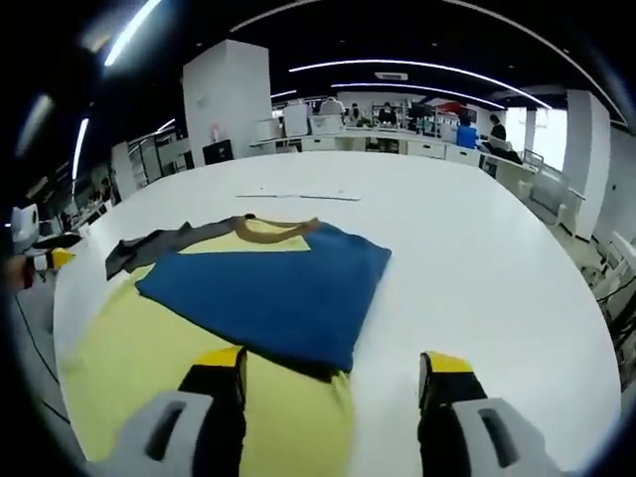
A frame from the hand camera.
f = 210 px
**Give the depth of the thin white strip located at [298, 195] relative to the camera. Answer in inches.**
16.7 inches

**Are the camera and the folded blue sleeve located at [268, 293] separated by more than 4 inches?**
Yep

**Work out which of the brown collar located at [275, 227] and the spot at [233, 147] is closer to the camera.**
The brown collar located at [275, 227]

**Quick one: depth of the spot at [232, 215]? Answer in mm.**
374 millimeters

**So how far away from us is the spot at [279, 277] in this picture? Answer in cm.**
21.2 centimeters

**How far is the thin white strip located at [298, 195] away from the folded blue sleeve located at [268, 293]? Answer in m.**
0.281 meters

